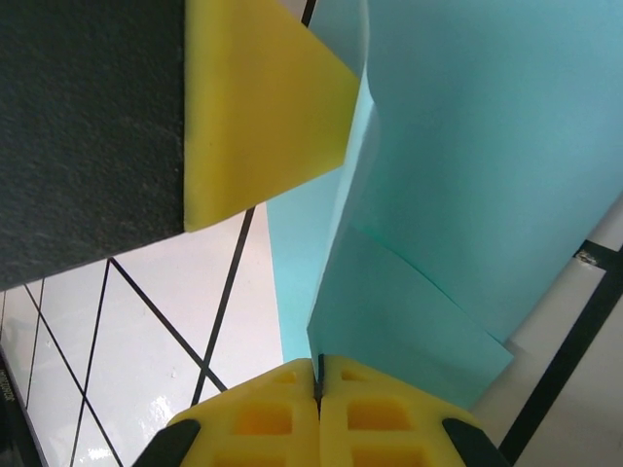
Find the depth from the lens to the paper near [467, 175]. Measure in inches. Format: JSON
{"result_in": 3.5}
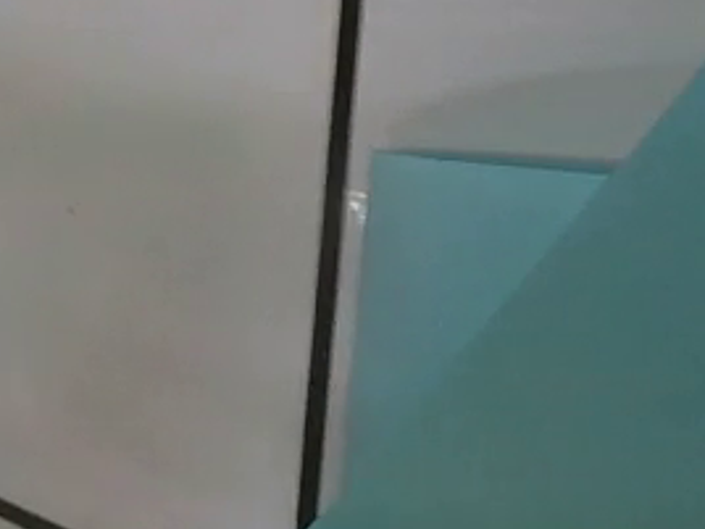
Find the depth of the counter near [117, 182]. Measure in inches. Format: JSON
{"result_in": 6.6}
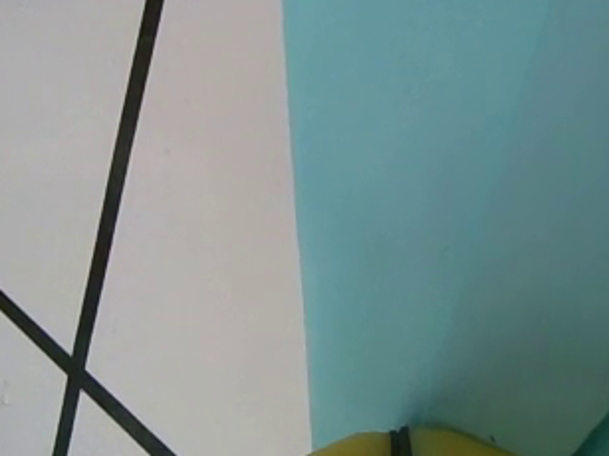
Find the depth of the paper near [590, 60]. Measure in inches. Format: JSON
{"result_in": 2.7}
